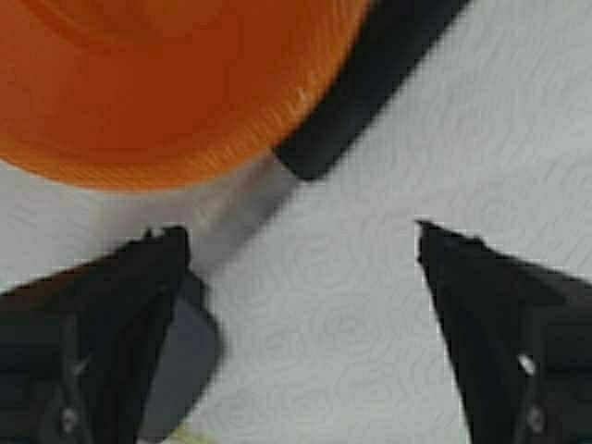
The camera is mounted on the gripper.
shallower of the black handle at <370, 83> and the metal blade at <180, 369>:
the black handle
the orange bowl at <167, 83> camera depth:
21.7 cm
estimated depth of the point at <244, 153>:
20.8 cm
the point at <374, 119> camera range:
21.9 cm
Euclidean the point at <141, 99>–the metal blade at <180, 369>:
12.4 cm
estimated depth of the point at <118, 80>:
22.2 cm
the point at <383, 72> distance from viewpoint:
20.8 cm
viewer distance to the point at <141, 99>:
21.9 cm
